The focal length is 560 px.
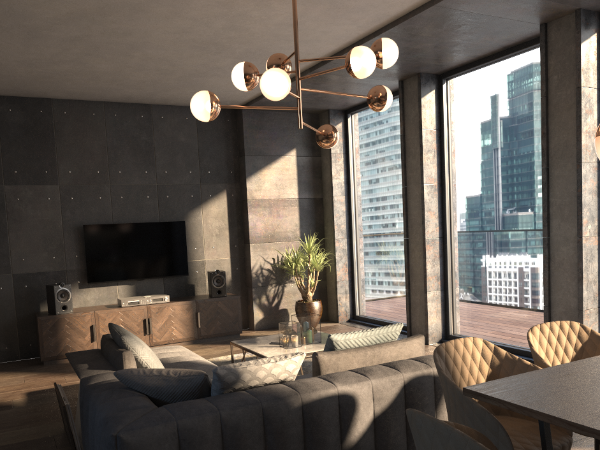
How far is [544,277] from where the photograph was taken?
4922mm

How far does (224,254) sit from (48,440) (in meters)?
4.14

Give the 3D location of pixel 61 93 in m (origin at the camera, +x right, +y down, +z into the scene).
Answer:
(-2.73, -1.50, 6.58)

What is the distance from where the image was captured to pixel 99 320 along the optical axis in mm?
6435

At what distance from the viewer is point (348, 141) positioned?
8.04m

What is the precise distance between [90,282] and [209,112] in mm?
4076

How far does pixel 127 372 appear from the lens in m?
2.88

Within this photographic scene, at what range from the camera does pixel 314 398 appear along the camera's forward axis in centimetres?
274

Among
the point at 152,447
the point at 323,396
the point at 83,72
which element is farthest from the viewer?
the point at 83,72

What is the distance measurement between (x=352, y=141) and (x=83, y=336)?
4366 mm

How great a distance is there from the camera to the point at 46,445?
12.2ft

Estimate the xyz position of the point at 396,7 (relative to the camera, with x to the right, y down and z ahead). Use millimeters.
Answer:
(747, -1677, 4538)

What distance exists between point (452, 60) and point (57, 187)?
4.69 metres

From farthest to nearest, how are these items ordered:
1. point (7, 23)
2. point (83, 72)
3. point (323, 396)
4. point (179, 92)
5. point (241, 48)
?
1. point (179, 92)
2. point (83, 72)
3. point (241, 48)
4. point (7, 23)
5. point (323, 396)

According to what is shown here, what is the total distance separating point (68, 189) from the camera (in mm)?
6828

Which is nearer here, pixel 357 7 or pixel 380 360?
pixel 380 360

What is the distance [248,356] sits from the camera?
19.7ft

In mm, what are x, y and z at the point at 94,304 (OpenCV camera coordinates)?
(-2554, 992, 6911)

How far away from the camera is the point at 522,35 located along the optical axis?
5.20 metres

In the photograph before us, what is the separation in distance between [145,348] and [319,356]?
1.25 metres

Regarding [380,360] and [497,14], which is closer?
[380,360]

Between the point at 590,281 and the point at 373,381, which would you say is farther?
the point at 590,281

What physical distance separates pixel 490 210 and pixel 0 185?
17.8ft
